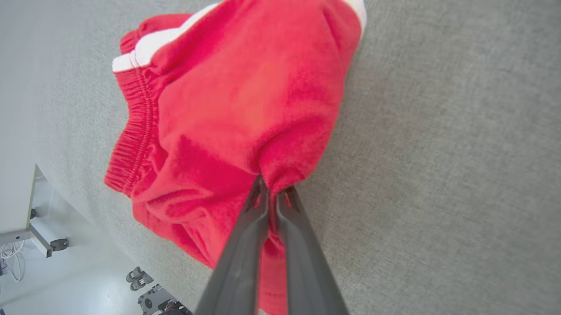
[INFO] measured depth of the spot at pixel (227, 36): 4.6 inches
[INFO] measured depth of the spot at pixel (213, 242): 5.2 inches
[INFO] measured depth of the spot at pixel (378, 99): 4.6 inches
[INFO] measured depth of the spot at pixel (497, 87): 3.8 inches
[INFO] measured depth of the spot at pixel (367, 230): 4.7 inches
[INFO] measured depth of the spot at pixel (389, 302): 4.7 inches
